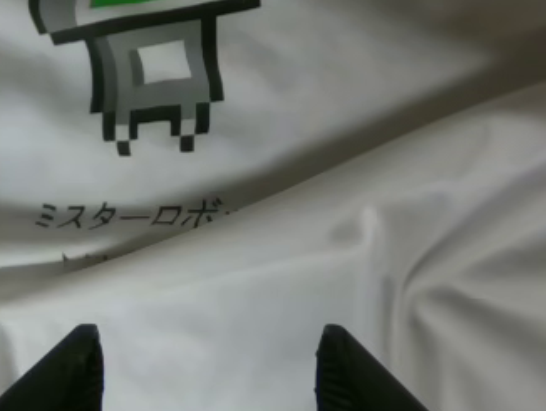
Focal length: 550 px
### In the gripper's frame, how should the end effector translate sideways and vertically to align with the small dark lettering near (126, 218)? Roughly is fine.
It's 0.04 metres left and 0.04 metres down in the gripper's frame.

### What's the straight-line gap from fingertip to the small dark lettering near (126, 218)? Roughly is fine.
0.14 metres in a straight line.

